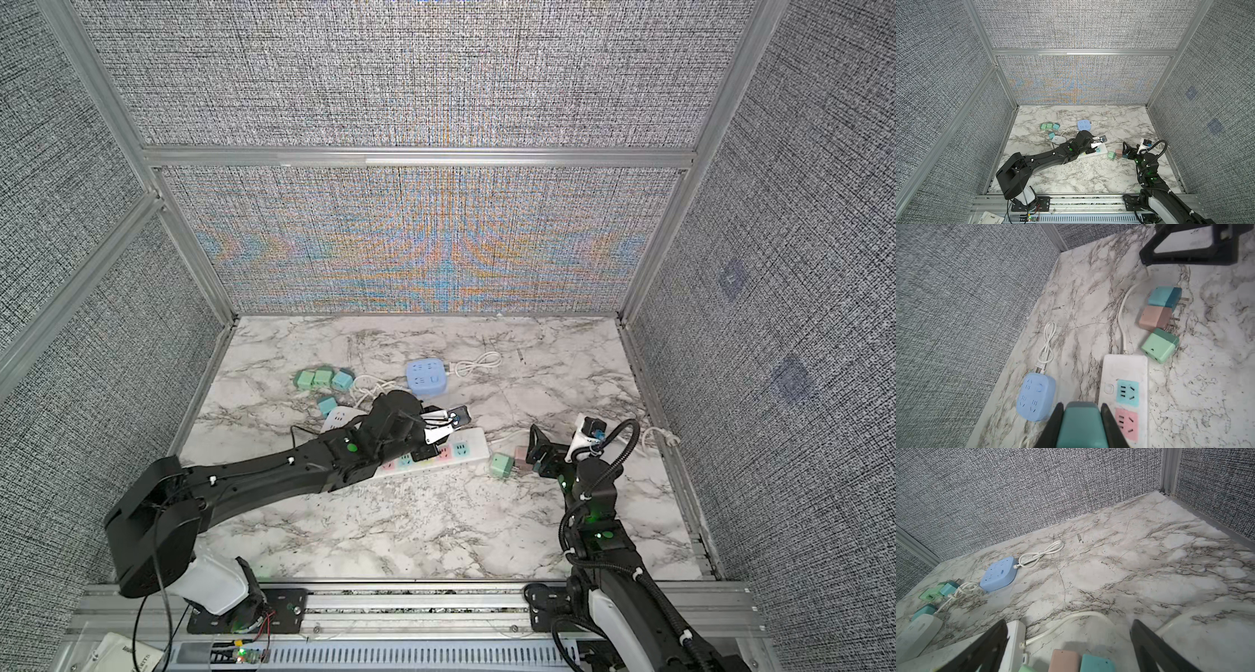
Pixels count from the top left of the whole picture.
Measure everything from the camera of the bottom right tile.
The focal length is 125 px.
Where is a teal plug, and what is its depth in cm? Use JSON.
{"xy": [1098, 663], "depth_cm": 15.9}
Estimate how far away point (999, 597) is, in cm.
34.2
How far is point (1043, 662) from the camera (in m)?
0.20
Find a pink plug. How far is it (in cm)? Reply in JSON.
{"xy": [1065, 660], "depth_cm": 17.3}
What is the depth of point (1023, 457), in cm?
41.3
